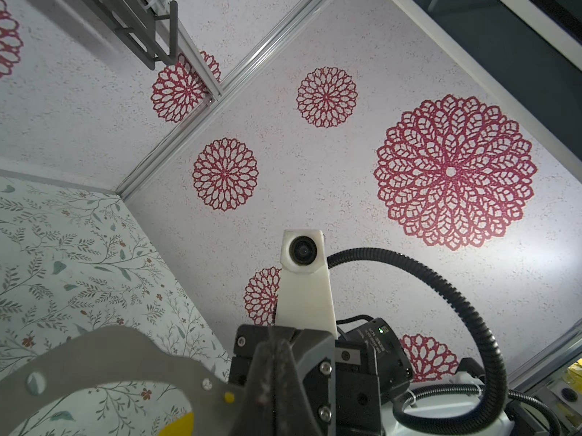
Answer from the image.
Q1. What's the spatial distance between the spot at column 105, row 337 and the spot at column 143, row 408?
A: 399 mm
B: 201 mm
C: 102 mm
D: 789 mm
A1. A: 399 mm

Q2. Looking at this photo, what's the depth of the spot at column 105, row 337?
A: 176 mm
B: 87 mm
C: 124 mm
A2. B: 87 mm

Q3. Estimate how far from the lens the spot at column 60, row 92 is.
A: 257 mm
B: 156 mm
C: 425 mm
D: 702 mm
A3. C: 425 mm

